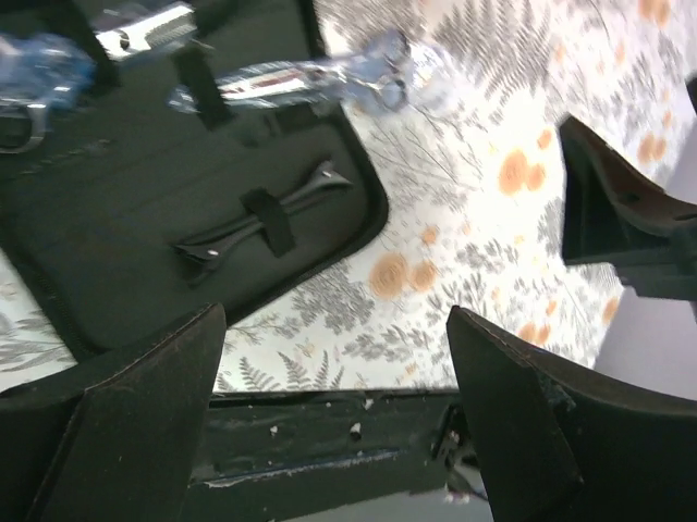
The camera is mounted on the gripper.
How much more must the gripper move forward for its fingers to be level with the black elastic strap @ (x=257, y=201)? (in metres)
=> 0.119 metres.
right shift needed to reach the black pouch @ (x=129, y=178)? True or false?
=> False.
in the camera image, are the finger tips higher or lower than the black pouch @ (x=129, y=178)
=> Lower.
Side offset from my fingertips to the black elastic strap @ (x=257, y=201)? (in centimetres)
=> Left by 5.1 centimetres.
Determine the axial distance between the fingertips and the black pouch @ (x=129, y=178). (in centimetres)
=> 10.7 centimetres.
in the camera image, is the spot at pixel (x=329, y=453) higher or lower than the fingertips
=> Lower.
